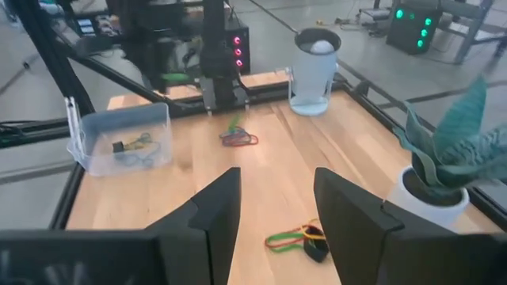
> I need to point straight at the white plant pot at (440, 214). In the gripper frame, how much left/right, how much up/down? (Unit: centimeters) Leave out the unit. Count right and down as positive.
[+26.8, +17.9]
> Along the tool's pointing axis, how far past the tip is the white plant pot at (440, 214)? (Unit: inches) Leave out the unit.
8.5
